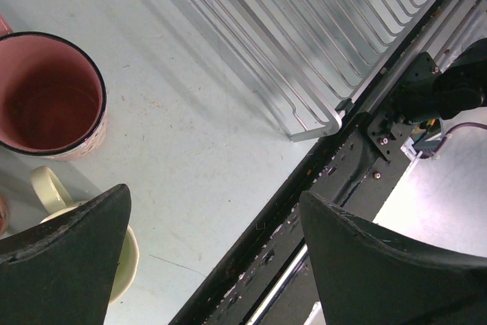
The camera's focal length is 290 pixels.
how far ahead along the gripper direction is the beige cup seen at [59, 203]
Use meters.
I'd say 0.046m.

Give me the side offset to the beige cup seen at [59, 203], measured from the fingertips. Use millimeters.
Approximately 128mm to the left.

